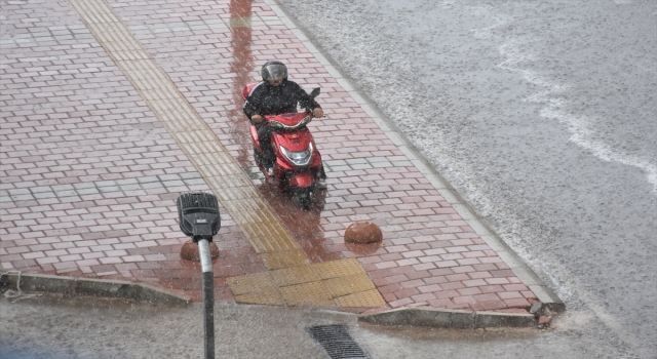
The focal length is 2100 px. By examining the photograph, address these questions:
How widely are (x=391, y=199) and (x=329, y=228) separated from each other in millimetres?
1453

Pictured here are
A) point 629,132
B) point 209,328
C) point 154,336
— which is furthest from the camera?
point 629,132

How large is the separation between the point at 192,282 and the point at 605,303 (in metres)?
4.00

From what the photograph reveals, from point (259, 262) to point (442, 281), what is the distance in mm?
1882

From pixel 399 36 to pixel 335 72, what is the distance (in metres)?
2.32

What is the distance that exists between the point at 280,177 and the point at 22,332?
5.43 m

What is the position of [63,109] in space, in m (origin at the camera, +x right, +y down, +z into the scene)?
(-3.38, -0.90, 26.83)

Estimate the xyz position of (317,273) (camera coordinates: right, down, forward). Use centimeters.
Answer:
(-11, 93, 2084)

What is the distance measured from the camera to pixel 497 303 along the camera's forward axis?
2005cm

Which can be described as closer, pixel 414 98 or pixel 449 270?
pixel 449 270

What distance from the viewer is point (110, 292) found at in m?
19.6

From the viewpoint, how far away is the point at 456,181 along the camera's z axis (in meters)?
24.8

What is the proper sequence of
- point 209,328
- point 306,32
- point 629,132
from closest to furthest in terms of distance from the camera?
1. point 209,328
2. point 629,132
3. point 306,32

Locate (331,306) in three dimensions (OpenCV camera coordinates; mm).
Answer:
(24, 1193, 19797)

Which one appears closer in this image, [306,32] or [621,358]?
[621,358]

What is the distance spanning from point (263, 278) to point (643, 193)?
560 centimetres

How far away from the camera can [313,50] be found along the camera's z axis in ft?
101

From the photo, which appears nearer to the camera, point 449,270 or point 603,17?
point 449,270

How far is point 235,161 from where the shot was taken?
2503 centimetres

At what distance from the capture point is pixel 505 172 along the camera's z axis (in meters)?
25.0

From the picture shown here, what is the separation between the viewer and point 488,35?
31.8 m

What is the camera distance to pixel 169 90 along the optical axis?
2812cm

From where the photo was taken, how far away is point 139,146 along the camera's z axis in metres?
25.3
